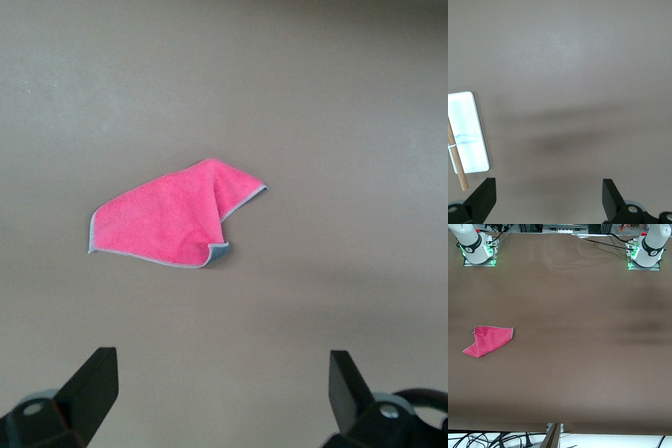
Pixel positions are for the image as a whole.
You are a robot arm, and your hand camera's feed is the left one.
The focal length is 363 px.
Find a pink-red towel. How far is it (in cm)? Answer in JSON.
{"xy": [174, 220], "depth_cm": 56.7}
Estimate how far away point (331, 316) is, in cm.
61.1
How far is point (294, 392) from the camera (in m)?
0.628
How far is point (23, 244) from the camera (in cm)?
56.8
